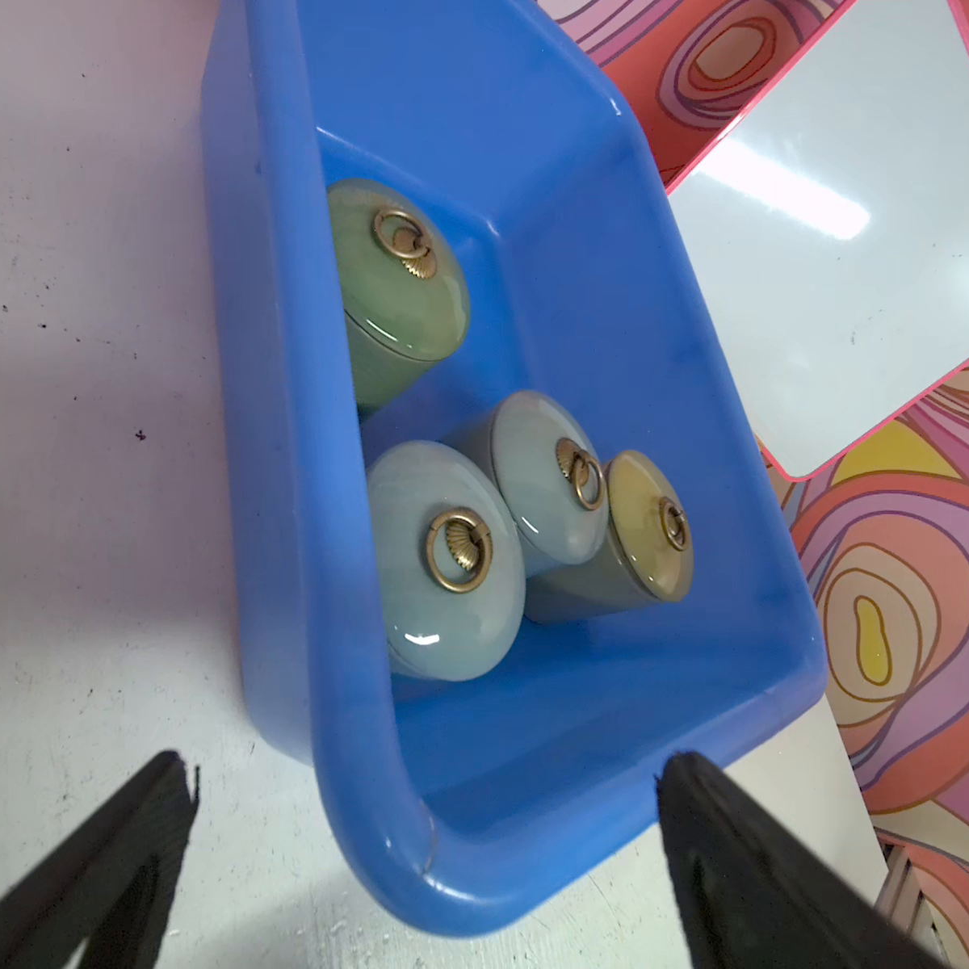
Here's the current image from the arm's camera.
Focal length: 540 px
Operator: Can you tell me which way the gripper should slide sideways to avoid the blue basket at (564, 196)?
Robot: Left.
Operator: Is the straight-line distance from the robot's fingertips to the tea canister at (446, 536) more than 200 mm?
Robot: No.
Operator: Which way does the blue basket at (564, 196) have to go in the picture to reach the tea canister? Up or down?
Robot: Down.
Operator: If the blue basket at (564, 196) were pushed to the tea canister, would it move closer to the viewer or farther from the viewer?
Robot: Closer.
